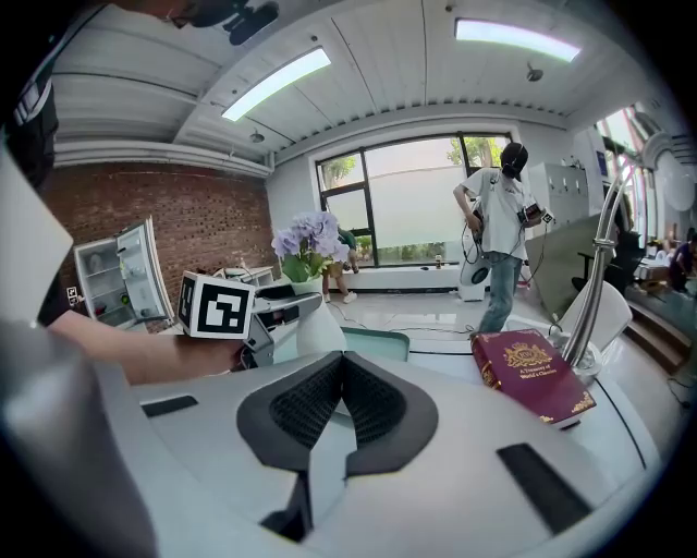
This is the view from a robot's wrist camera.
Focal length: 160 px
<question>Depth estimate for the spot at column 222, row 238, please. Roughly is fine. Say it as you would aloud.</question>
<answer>eight feet</answer>
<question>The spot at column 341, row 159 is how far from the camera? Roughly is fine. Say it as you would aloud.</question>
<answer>nine feet</answer>
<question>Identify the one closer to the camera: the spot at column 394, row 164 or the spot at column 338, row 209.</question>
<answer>the spot at column 394, row 164</answer>
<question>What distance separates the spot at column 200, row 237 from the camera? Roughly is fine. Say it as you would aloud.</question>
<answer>six feet</answer>
